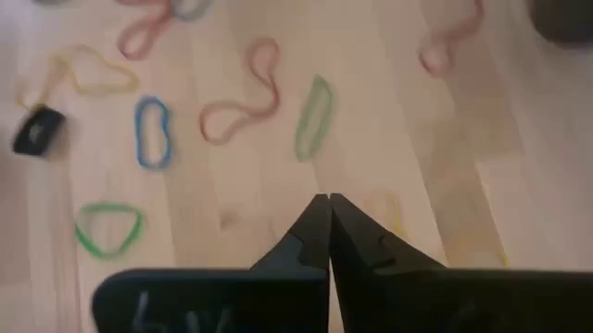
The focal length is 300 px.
how far is the small black block near [38, 132] from the dark plant pot near [562, 17] in real life
[cm] Tell me briefly. Looks like 49 cm.
What is the true length of the small black block near [38, 132], not its size in pixels? [cm] Tell me briefly. Maybe 5 cm.
